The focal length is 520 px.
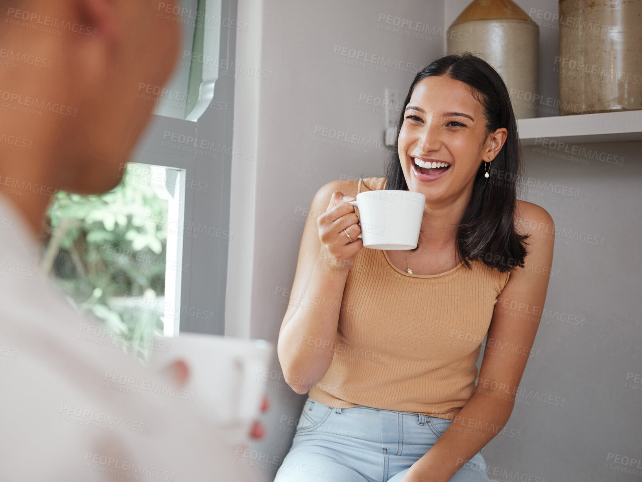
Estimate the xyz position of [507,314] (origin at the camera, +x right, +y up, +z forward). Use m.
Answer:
(0.39, -0.16, 1.10)

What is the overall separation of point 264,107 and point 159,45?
0.57 metres

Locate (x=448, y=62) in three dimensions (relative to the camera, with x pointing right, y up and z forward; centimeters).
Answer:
(26, 37, 108)

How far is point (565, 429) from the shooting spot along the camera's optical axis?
4.98 feet

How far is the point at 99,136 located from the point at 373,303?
2.45 feet

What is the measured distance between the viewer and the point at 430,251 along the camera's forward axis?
1.13 metres

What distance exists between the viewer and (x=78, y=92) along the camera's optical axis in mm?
342

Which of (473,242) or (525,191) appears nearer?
(473,242)

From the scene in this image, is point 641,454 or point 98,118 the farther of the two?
point 641,454

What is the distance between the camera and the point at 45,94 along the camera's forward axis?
0.33 m

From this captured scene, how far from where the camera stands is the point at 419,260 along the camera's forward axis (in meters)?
1.11

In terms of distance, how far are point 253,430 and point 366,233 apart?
47 cm

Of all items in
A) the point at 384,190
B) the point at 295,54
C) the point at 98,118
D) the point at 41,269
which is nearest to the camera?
the point at 41,269

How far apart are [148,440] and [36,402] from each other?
51 millimetres

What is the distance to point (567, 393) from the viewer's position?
1.52 metres

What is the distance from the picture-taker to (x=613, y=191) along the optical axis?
4.79 feet

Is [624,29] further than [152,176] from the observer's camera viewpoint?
Yes

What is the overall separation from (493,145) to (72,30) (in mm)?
951

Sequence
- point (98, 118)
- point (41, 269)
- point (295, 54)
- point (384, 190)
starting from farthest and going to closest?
point (295, 54), point (384, 190), point (98, 118), point (41, 269)

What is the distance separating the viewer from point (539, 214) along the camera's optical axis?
1.19m

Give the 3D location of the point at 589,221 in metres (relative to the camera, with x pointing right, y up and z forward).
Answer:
(0.77, 0.06, 1.50)

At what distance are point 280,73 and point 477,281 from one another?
586 mm

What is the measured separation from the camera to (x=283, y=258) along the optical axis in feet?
3.60
